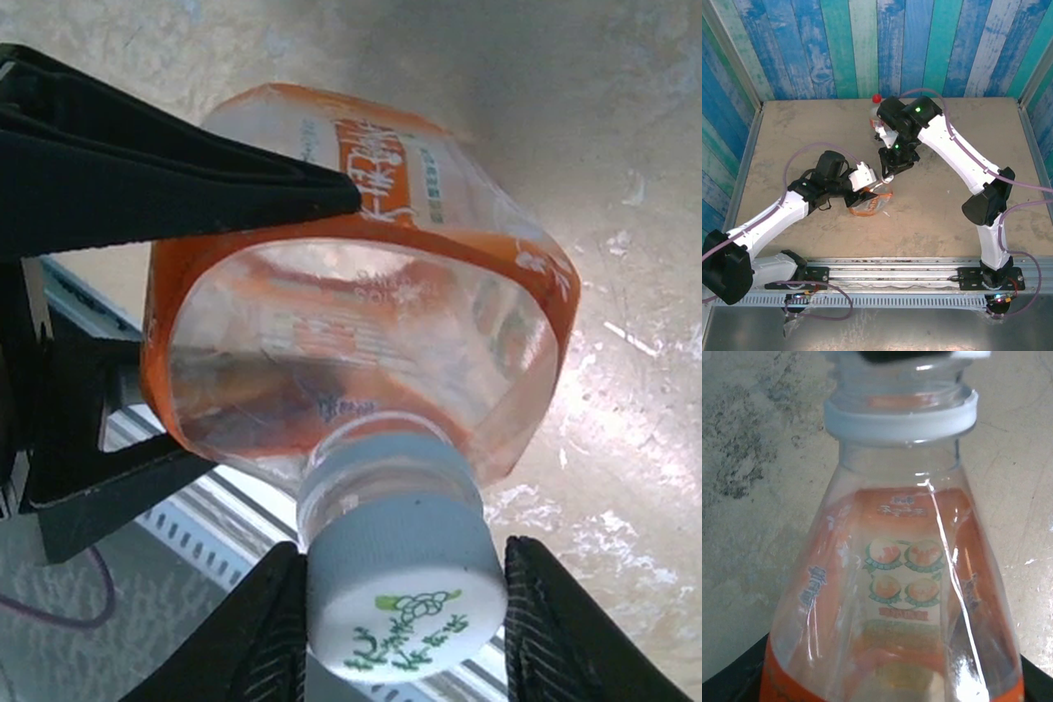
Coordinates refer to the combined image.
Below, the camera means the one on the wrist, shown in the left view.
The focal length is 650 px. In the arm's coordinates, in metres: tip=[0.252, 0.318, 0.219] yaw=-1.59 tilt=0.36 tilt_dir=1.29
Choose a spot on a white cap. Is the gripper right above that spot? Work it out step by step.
White cap: pixel (407, 579)
Spot straight below the gripper: (407, 572)
Error right in the image ≈ 0.003 m
Error up in the image ≈ 0.007 m
Image right, in the arm's axes = (cos(yaw), sin(yaw)) = (cos(-1.59), sin(-1.59)) = (-0.019, -1.000)
Image up, in the arm's axes = (-sin(yaw), cos(yaw)) = (1.000, -0.019)
Move = error right × image right + error up × image up = 0.003 × (-0.019, -1.000) + 0.007 × (1.000, -0.019) = (0.007, -0.003) m
Target = tip + move = (0.252, 0.318) + (0.007, -0.003) = (0.259, 0.315) m
Length of the move = √(0.007² + (-0.003)²) = 0.008 m
Lined up (within 0.02 m)? 0.008 < 0.02, so yes
